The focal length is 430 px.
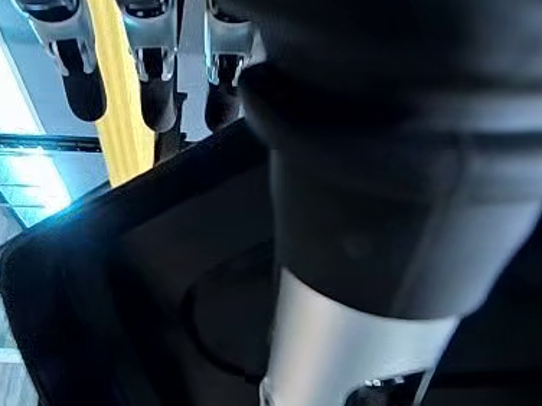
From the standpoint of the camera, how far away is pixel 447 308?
70 mm

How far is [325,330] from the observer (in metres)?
0.076

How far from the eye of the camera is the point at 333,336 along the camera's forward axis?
7.6 centimetres

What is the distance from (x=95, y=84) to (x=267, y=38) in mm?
125

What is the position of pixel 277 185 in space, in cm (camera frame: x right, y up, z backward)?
(0.1, 0.3, -6.8)

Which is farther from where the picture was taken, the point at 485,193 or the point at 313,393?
the point at 313,393

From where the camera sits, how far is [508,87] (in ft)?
0.184

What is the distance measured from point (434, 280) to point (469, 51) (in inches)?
1.24

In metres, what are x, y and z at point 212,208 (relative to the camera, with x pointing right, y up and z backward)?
(-0.024, -0.002, -0.179)

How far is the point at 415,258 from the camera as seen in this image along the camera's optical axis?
0.213 feet

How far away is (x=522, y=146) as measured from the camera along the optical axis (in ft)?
0.194

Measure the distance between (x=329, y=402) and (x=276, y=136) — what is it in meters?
0.053

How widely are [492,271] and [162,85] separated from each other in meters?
0.136

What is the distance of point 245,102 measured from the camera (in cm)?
7.0

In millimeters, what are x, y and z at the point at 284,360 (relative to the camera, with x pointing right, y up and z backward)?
(3, -31, -85)

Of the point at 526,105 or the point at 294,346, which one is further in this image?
the point at 294,346

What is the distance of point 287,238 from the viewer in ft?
0.237

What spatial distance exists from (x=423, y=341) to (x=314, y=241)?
0.98 inches

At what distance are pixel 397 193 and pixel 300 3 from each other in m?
0.027

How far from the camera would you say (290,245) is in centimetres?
7.2
